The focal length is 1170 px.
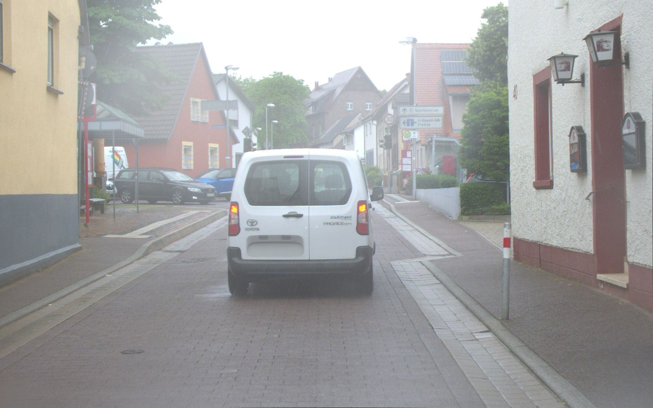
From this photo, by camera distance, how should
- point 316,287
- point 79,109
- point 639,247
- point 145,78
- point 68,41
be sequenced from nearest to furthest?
point 639,247 < point 316,287 < point 68,41 < point 79,109 < point 145,78

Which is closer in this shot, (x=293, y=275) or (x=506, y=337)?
(x=506, y=337)

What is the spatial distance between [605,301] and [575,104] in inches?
126

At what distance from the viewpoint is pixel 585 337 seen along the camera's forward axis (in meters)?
10.2

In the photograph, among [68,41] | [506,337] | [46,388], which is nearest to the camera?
[46,388]

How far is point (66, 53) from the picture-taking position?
18958 millimetres

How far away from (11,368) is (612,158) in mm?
6933

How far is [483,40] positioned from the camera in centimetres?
5140

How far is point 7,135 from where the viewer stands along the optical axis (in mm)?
14818

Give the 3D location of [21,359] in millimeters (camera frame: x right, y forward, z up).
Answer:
(-2601, 10021, -1363)

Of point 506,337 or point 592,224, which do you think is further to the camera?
point 592,224

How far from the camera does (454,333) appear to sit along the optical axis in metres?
11.2

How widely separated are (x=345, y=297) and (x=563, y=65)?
4.29 meters

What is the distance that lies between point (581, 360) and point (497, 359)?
2.59 feet

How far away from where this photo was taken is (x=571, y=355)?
9.31 meters

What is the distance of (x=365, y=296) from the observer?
13622mm

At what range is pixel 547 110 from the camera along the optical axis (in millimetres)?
16401

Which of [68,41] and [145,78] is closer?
[68,41]

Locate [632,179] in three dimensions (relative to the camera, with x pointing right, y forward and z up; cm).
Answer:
(340, 1287, 22)

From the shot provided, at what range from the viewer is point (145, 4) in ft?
124

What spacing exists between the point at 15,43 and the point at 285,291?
512cm

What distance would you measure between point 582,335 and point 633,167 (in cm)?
333

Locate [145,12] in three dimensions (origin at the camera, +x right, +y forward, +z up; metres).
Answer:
(-5.54, 36.10, 5.78)
